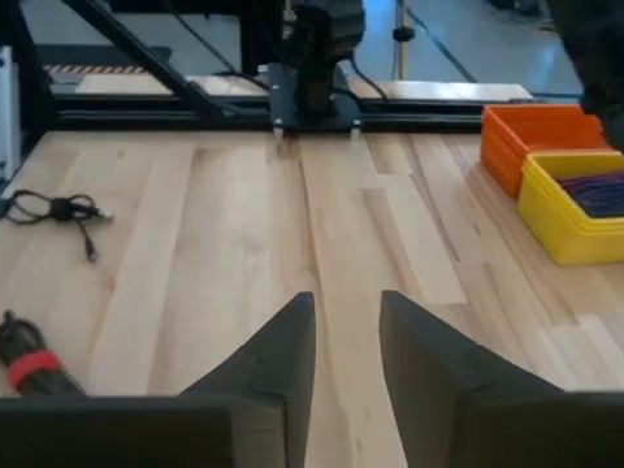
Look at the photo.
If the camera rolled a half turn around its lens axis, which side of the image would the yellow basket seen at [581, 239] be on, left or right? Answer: left
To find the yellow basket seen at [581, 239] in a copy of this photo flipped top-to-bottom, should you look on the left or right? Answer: right
